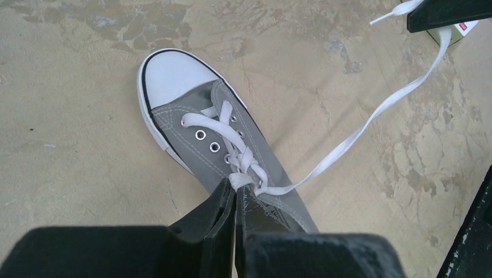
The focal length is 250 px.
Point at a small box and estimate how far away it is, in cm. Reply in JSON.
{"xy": [458, 32], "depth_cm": 38.2}
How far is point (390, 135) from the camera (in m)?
0.327
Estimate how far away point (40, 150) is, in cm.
21.2
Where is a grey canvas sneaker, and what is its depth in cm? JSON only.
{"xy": [200, 124], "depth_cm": 20.0}
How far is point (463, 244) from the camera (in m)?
0.308
